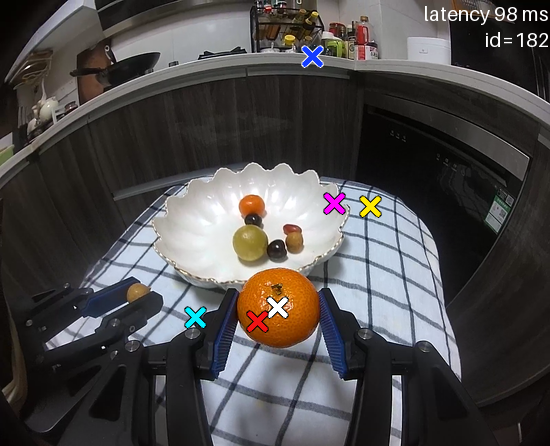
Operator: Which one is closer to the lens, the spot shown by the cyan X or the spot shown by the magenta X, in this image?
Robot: spot shown by the cyan X
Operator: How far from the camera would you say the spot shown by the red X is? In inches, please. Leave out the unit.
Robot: 3.8
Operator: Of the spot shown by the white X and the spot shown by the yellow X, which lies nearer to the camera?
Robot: spot shown by the white X
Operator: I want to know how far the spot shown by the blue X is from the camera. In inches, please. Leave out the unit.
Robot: 18.9
